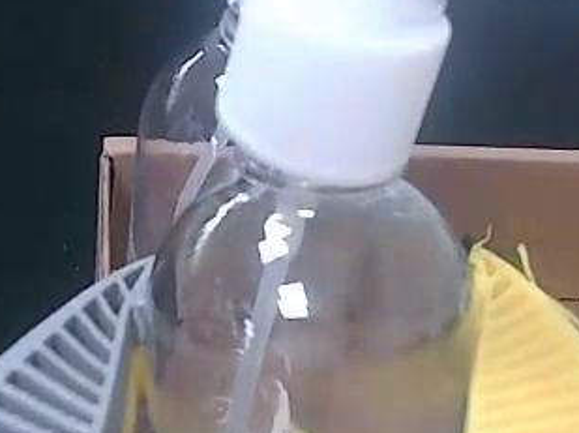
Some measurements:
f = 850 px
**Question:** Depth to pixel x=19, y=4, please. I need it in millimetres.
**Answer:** 322 millimetres.

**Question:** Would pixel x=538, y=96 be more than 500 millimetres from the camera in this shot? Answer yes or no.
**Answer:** No.

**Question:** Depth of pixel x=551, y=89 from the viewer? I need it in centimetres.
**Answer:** 35.5 centimetres.

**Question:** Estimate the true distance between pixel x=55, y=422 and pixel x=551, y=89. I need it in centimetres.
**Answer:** 30.4 centimetres.

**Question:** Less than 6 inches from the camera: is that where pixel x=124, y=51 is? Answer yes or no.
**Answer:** No.

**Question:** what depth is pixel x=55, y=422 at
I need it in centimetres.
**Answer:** 9.4 centimetres.

